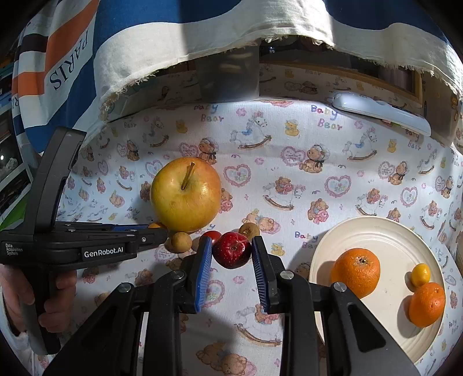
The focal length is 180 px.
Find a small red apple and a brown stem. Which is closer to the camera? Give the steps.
Small red apple: at (232, 248), depth ≈ 11.4 cm
Brown stem: at (188, 173), depth ≈ 18.4 cm
Depths: 11.4 < 18.4
Closer: small red apple
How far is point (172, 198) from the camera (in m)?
0.177
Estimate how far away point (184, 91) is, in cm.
27.1
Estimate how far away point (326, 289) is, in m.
0.067
